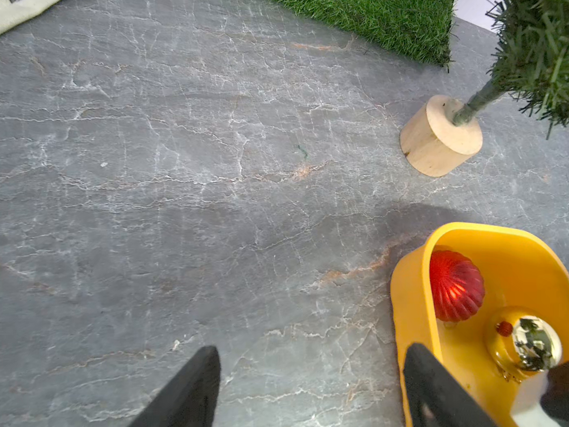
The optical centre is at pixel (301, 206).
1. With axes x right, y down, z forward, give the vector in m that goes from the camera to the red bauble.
(0.124, 0.055, 0.228)
